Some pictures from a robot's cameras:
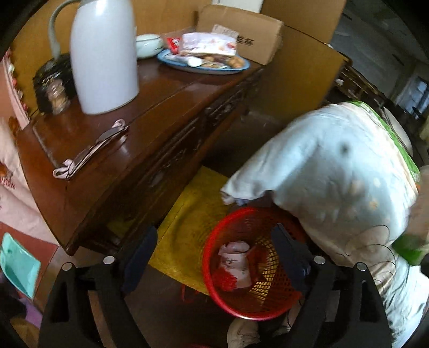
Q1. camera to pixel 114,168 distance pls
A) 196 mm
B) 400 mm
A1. A) 196 mm

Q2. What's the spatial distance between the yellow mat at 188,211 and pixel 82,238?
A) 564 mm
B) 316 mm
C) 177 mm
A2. B) 316 mm

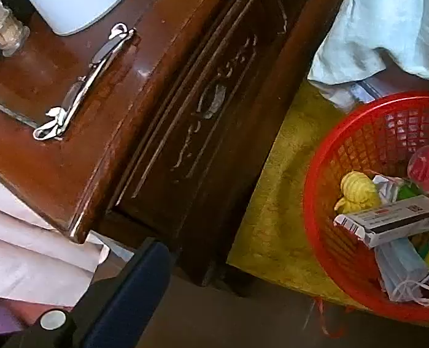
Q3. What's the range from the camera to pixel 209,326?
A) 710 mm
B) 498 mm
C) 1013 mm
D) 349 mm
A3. A) 710 mm

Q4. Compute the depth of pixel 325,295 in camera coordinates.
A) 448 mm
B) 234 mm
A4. A) 448 mm

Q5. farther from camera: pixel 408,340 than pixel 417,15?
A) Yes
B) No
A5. A) Yes

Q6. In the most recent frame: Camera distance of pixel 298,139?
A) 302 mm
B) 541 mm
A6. B) 541 mm

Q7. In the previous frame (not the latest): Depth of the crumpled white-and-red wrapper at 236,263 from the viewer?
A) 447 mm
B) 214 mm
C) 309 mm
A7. C) 309 mm

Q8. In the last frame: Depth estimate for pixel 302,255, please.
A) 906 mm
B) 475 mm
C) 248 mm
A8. B) 475 mm

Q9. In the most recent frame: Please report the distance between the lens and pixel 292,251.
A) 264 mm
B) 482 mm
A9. B) 482 mm

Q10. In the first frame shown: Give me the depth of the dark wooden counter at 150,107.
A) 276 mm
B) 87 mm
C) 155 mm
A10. A) 276 mm

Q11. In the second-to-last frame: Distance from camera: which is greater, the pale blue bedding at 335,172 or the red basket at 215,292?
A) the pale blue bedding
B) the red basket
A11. B) the red basket

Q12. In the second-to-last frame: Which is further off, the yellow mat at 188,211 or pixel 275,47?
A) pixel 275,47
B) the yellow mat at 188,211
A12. A) pixel 275,47

